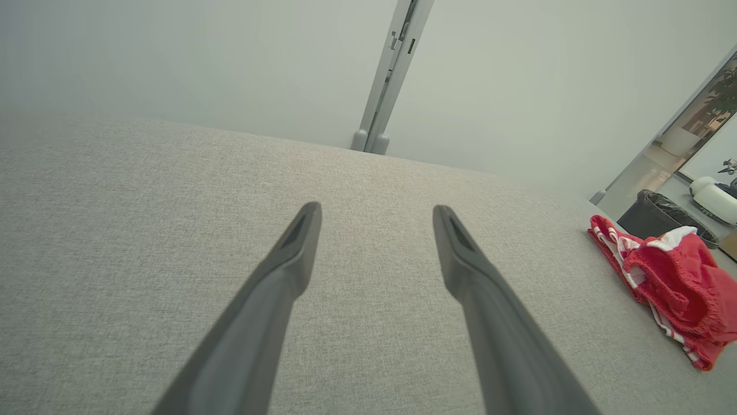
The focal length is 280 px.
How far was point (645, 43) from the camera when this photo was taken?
77.7 cm

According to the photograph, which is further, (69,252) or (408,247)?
(408,247)

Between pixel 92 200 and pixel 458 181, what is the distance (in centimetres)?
44.9

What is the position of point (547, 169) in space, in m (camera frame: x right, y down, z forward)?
(0.667, -0.103, 1.038)

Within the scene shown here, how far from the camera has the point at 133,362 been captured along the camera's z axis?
6.17 inches

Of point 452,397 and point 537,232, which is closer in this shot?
point 452,397

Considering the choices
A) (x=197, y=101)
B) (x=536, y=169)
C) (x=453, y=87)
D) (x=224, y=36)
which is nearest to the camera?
(x=224, y=36)

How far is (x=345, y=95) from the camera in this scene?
743mm

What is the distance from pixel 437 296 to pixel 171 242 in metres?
0.23

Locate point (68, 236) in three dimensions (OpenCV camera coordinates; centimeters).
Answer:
(-22.6, 2.9, 19.9)

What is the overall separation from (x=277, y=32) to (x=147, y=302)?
621 mm

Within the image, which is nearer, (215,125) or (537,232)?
(537,232)

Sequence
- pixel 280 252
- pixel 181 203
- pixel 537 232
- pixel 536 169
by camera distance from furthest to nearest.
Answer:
pixel 536 169
pixel 537 232
pixel 181 203
pixel 280 252

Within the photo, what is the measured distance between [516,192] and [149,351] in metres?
0.53

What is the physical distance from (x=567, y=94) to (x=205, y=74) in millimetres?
1014

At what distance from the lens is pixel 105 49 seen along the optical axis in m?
0.56

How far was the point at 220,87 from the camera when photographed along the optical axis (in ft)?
2.18

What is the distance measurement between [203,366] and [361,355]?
0.562 feet

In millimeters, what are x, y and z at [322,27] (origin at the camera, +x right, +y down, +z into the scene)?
(-105, -385, 630)

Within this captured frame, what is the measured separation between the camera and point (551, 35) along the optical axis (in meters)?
0.73

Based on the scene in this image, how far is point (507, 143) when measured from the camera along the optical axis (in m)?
0.93

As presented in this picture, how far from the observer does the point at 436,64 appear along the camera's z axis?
0.73m

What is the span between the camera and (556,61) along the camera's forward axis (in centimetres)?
77.8
